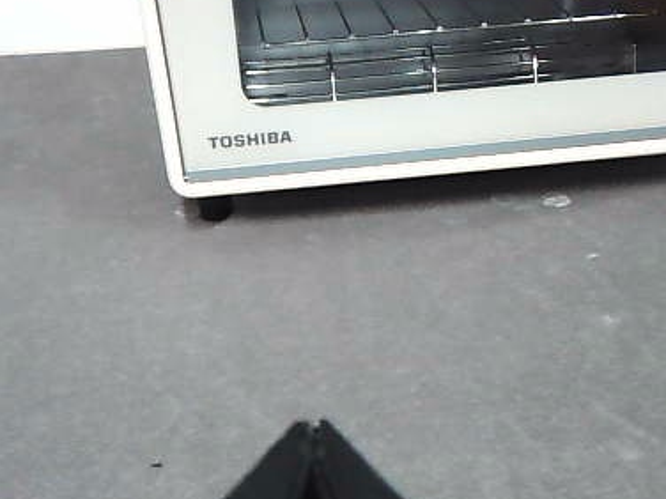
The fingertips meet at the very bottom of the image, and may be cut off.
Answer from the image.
The approach-axis offset between the TCP and the oven is 30.9 centimetres.
The oven is positioned to the gripper's right.
In the gripper's frame, the oven sits relative to its pointing line, up or down, at 4.3 centimetres up.
